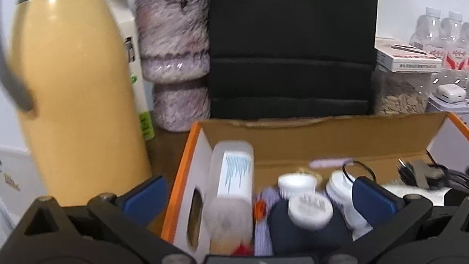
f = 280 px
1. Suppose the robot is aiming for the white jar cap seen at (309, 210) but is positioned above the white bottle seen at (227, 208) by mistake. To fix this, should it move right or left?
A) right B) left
A
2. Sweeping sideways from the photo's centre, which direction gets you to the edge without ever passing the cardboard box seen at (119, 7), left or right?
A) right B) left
A
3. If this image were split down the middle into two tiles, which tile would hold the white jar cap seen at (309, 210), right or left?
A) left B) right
B
